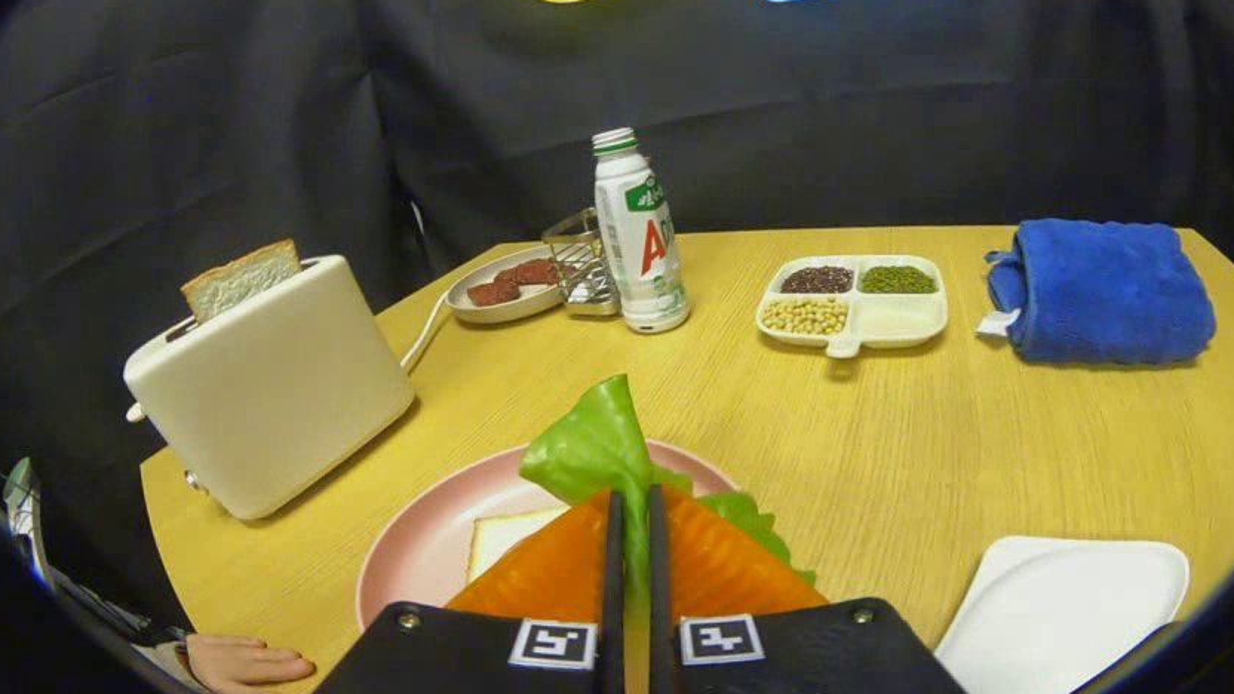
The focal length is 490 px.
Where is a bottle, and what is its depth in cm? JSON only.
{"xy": [629, 196], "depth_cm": 39.1}
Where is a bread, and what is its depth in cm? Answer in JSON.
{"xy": [266, 267], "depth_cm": 29.4}
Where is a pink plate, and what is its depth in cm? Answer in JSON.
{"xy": [418, 556], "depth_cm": 20.6}
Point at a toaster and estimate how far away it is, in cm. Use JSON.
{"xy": [273, 386], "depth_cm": 27.2}
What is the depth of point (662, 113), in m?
0.720
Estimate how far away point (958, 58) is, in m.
0.488
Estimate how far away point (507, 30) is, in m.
0.750
